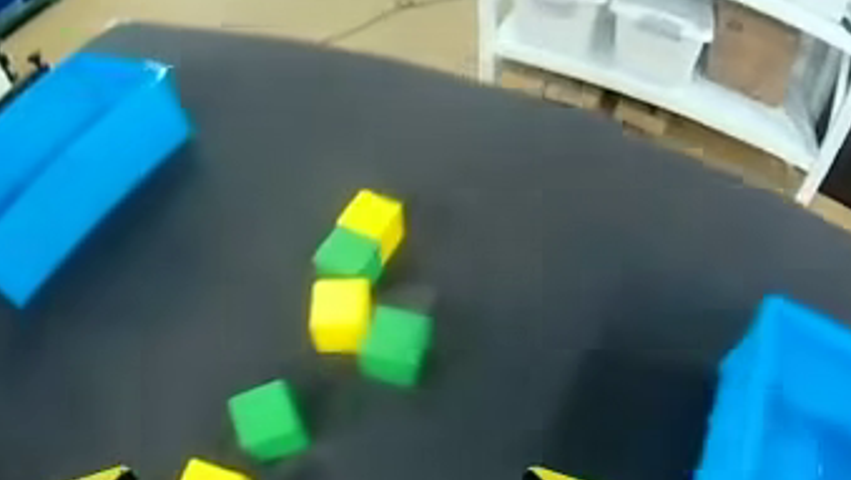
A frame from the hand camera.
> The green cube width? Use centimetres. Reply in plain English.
Just about 3.5 cm.
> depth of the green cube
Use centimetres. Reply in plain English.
Depth: 25.7 cm.
